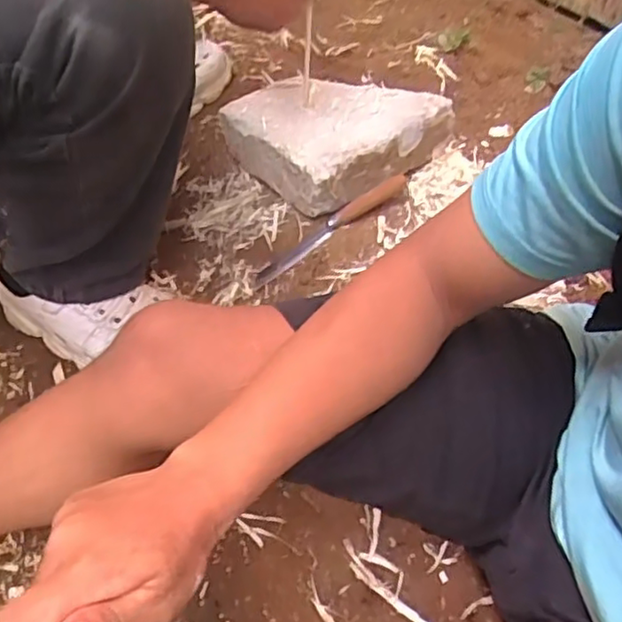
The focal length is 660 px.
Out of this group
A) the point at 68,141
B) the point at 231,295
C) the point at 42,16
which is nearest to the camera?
the point at 42,16

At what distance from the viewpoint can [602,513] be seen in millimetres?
426

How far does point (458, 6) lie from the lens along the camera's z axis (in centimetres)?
146.2

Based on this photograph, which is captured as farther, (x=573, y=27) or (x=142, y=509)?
(x=573, y=27)

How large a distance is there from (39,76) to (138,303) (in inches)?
13.26

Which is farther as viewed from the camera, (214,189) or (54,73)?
(214,189)

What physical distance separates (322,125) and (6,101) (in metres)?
0.427

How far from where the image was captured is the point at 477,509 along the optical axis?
1.630 ft

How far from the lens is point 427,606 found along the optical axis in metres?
0.597

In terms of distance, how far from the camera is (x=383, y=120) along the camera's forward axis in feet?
2.659

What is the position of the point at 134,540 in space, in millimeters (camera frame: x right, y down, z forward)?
(-91, 119, 343)

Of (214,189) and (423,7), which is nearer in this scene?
(214,189)

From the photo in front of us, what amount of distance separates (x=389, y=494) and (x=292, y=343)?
0.476ft

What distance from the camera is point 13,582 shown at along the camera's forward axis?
0.628 meters

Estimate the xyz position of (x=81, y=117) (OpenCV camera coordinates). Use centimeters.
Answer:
(-16.4, -13.8, 46.9)

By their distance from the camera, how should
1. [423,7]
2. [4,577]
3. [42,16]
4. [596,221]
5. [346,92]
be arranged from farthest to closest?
[423,7] > [346,92] > [4,577] > [42,16] > [596,221]

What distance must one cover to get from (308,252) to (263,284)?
6.6cm

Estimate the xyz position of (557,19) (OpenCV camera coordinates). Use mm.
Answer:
(544, -643, 1472)

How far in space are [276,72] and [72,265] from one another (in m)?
0.555

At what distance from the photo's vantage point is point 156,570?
0.338 meters

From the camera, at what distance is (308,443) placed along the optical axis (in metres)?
0.413

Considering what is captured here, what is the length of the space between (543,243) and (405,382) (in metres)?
0.129

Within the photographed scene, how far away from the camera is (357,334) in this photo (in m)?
0.429
